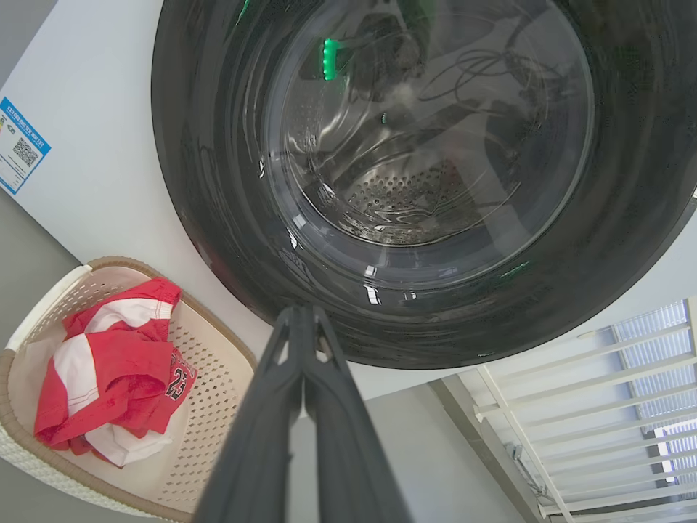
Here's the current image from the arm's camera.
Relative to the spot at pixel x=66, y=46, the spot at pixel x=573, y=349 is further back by 0.96 m.
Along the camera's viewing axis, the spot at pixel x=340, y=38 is 0.29 m out.
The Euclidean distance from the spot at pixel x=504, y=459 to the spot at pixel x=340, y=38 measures 1.65 m.
